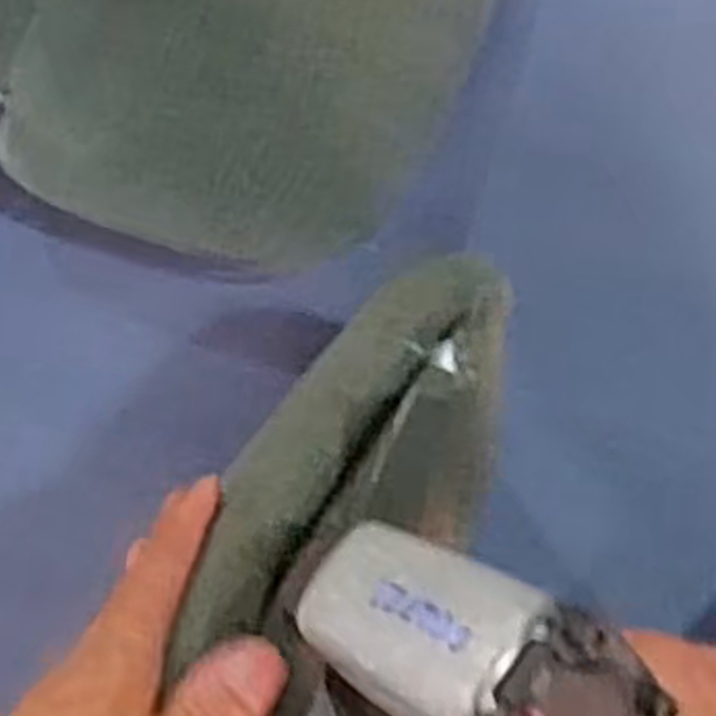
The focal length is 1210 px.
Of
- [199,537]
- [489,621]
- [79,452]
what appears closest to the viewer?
[489,621]

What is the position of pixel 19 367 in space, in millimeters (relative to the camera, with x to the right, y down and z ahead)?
(-168, 5, 586)

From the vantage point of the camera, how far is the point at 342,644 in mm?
326

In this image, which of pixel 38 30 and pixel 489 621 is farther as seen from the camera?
pixel 38 30

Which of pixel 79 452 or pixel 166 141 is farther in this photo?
pixel 79 452

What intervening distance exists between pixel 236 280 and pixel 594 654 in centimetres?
34.3

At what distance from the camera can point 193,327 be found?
0.60m

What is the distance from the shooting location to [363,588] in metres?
0.33

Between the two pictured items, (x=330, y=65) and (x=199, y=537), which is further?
(x=330, y=65)

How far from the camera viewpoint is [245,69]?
0.55 meters

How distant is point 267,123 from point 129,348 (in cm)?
13.4

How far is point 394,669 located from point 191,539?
0.414 ft

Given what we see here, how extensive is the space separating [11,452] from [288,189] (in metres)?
0.19

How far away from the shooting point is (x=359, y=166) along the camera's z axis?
22.29 inches

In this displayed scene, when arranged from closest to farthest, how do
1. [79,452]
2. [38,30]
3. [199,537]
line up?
[199,537], [38,30], [79,452]

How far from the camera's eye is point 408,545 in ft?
1.09

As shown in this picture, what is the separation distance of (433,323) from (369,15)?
8.17 inches

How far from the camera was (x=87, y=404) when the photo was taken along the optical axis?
1.942 ft

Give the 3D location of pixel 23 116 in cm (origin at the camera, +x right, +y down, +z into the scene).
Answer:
(-15.4, -11.1, 53.6)

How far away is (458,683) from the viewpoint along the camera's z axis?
0.29 meters

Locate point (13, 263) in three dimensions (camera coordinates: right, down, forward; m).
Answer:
(-0.171, -0.047, 0.580)

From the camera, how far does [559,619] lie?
28.4 cm

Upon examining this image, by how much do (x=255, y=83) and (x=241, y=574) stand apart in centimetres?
25.1
